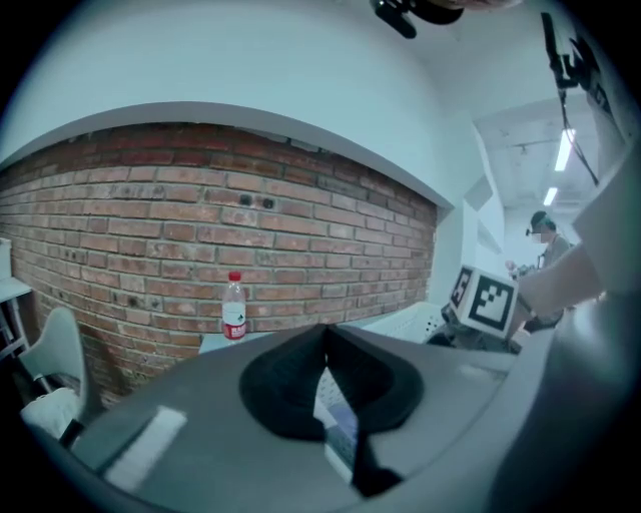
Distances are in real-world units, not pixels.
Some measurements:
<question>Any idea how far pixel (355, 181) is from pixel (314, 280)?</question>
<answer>43.1 cm</answer>
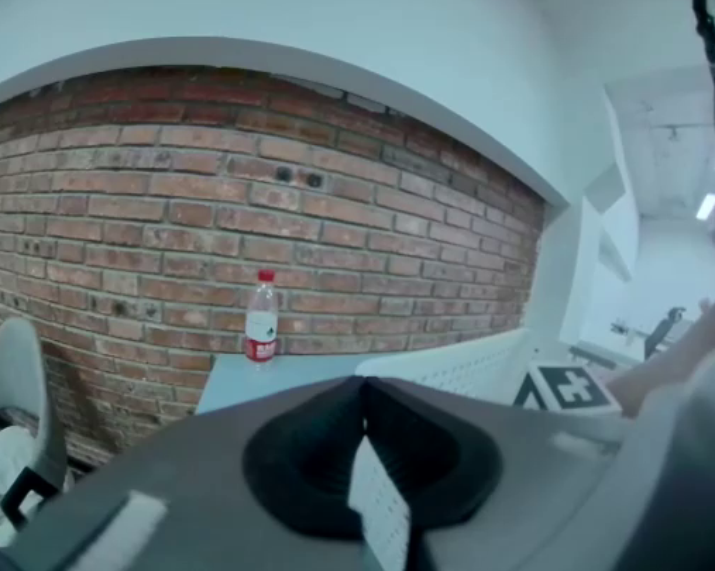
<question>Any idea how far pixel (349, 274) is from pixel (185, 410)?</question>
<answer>61.5 cm</answer>
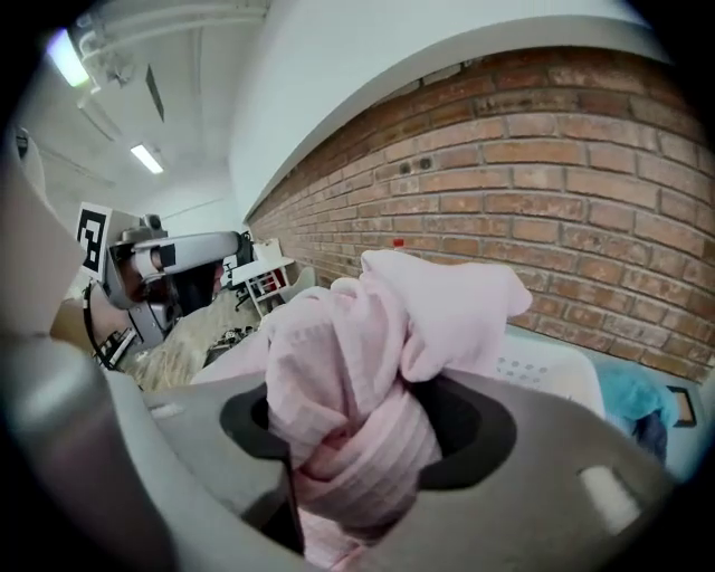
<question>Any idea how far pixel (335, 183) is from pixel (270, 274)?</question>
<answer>132.7 cm</answer>
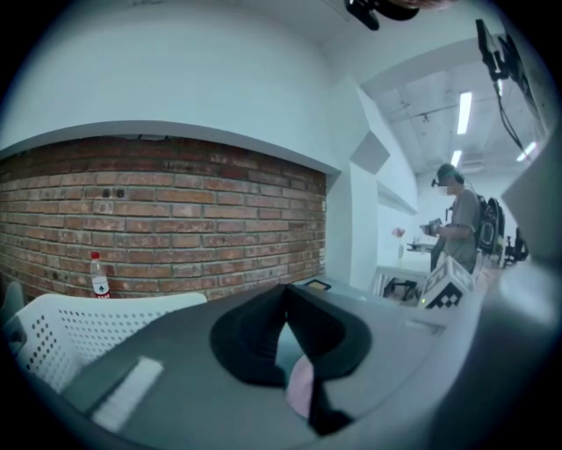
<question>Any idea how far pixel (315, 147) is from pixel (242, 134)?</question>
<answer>37.9 cm</answer>
